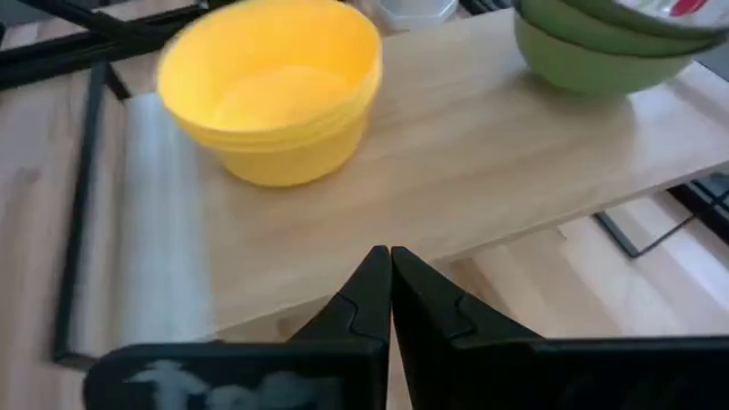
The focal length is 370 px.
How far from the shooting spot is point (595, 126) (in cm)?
24.1

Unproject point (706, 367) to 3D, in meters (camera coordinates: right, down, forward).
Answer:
(0.032, 0.015, 0.034)

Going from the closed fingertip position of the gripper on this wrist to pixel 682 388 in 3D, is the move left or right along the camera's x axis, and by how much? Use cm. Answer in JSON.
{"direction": "right", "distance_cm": 2.0}

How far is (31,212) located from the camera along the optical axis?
1.354ft

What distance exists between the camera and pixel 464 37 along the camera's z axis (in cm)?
30.5

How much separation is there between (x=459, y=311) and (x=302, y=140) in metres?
0.135

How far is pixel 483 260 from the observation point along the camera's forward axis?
0.348m

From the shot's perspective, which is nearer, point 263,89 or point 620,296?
point 263,89

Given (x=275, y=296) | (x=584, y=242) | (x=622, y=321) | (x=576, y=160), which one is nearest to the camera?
(x=275, y=296)

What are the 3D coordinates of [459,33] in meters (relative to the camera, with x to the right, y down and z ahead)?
(0.081, -0.143, 0.309)

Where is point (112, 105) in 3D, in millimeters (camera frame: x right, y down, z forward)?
(-175, -69, 256)

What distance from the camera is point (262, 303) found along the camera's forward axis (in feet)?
0.614

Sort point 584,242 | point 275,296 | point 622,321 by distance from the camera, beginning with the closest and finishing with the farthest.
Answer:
1. point 275,296
2. point 622,321
3. point 584,242

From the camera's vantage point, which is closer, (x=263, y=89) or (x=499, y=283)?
(x=263, y=89)

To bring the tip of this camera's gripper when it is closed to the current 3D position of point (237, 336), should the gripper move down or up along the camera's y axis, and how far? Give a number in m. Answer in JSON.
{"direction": "down", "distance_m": 0.048}

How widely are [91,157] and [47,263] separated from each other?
9.92 inches

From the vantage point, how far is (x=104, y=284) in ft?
0.631

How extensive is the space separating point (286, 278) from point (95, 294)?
3.66 inches

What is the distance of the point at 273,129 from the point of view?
174 mm

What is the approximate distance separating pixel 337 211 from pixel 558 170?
13.7cm

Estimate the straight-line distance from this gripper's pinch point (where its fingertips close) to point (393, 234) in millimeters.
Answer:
98

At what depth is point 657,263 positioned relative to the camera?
0.335 meters

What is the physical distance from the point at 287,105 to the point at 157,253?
11.9 centimetres

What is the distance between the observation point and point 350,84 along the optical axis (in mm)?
244

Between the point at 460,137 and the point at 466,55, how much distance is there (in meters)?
0.089

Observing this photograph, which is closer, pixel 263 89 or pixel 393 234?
pixel 393 234

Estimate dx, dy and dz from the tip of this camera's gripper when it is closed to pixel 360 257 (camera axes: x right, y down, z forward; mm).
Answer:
(-12, 10, 90)
